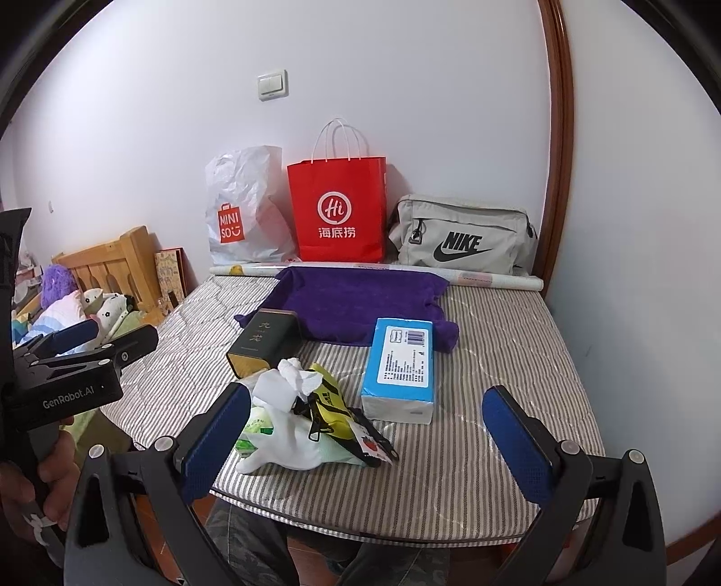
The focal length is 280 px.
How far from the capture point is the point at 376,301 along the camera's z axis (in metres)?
0.585

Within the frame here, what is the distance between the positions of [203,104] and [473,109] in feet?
2.671

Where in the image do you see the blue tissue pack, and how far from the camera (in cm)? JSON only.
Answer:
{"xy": [398, 367], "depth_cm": 35.6}

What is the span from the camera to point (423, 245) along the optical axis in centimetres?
64.3

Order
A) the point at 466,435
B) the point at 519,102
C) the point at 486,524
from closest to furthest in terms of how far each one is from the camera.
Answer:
the point at 486,524
the point at 466,435
the point at 519,102

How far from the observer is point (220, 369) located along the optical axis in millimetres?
430

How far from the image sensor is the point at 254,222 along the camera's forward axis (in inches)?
24.85

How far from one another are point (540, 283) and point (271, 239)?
2.269 feet

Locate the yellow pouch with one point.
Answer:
(331, 403)

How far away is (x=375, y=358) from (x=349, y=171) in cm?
45.1

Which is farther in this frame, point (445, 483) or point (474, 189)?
point (474, 189)

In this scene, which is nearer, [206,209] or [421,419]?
[421,419]

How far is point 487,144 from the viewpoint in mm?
609

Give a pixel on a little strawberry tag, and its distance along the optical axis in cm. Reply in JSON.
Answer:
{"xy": [370, 444], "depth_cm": 28.4}

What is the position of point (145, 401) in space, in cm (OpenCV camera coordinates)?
(-39.1, 16.9, 35.6)

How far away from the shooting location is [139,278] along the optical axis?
0.862m

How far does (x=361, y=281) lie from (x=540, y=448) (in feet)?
1.906

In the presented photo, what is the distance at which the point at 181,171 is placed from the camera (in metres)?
0.726

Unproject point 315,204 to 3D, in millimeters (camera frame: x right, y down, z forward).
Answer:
(-127, -252, 651)

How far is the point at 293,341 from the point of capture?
0.449 meters
